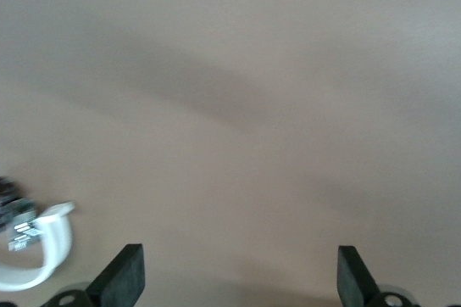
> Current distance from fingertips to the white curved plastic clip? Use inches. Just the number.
15.3
